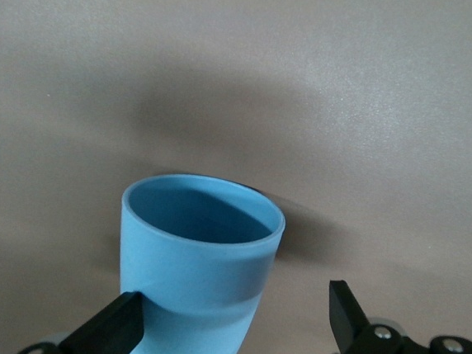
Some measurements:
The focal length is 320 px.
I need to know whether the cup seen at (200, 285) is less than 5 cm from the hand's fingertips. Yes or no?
Yes
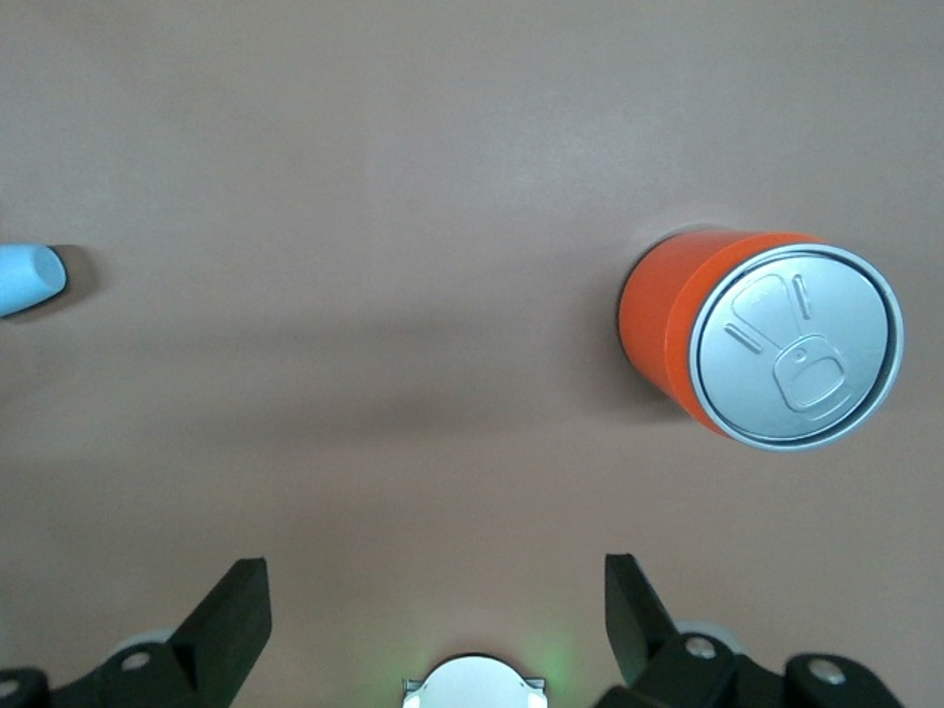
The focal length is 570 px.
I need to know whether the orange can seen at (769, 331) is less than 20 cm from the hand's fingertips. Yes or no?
No
